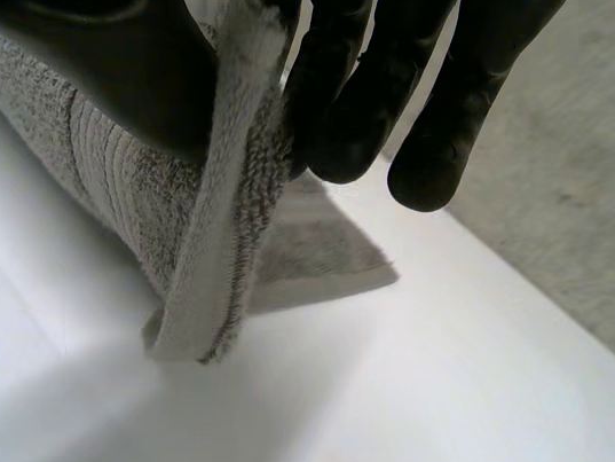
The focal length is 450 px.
1. Need the closer of the spot at column 32, row 214 and the spot at column 592, row 132 to the camera.
spot at column 32, row 214
2. Need the closer of the spot at column 607, row 197 and the spot at column 359, row 234 to the camera.
spot at column 359, row 234
3. Need the closer of the spot at column 553, row 280 and the spot at column 482, row 327 to the camera.
spot at column 482, row 327
4. Let me know whether the spot at column 4, row 433 is farther from the camera than 10 cm.
yes
